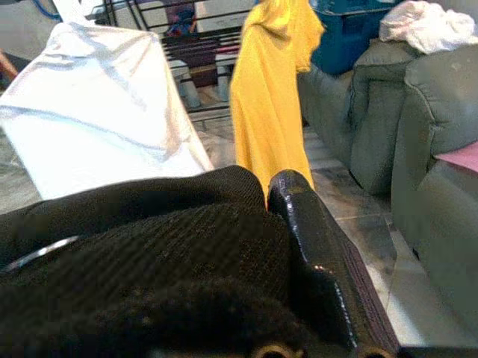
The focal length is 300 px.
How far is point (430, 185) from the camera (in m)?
0.677
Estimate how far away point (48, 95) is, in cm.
59.6
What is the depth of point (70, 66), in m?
0.612
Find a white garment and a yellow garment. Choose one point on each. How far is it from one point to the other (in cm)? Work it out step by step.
White garment: at (93, 115), depth ~ 65.9 cm
Yellow garment: at (282, 30), depth ~ 62.0 cm
Gap in the image plane ~ 44.0 cm
Depth gap = 65.9 - 62.0 = 3.9 cm
Straight-line distance = sqrt(gap in the image plane**2 + depth gap**2) = sqrt(44.0**2 + 3.9**2) = 44.2 cm
